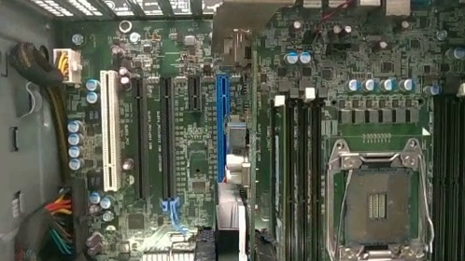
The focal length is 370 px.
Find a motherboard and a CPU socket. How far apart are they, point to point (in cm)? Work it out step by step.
Motherboard: at (360, 106), depth ≈ 27.4 cm
CPU socket: at (379, 223), depth ≈ 27.8 cm
Difference across the image ≈ 9.0 cm
Depth difference = 27.8 - 27.4 = 0.4 cm
Distance = sqrt(difference across the image^2 + depth difference^2) = sqrt(9.0^2 + 0.4^2) = 9.0 cm
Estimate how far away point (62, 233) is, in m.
0.24
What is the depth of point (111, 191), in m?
0.27
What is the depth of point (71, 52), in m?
0.25
